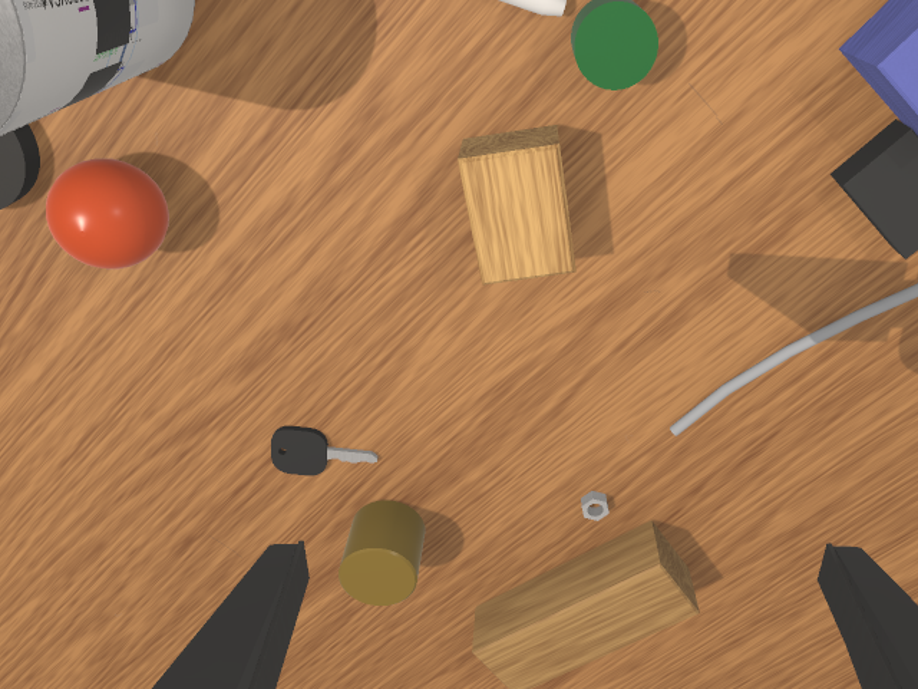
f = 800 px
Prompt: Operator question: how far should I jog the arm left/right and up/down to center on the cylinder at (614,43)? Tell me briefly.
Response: I'd say 26 millimetres to the right and 61 millimetres up.

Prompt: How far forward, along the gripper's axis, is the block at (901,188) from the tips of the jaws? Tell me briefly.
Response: 195 millimetres forward.

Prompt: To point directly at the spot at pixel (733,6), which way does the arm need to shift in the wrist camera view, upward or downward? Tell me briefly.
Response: Go up.

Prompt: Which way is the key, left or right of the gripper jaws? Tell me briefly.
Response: It's left for the key.

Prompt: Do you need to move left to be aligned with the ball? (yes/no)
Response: yes

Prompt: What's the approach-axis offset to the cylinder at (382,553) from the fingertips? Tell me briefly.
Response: Approximately 176 millimetres.

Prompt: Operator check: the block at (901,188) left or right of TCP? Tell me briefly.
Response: Going by the photo, right.

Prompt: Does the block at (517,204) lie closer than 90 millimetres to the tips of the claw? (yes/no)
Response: no

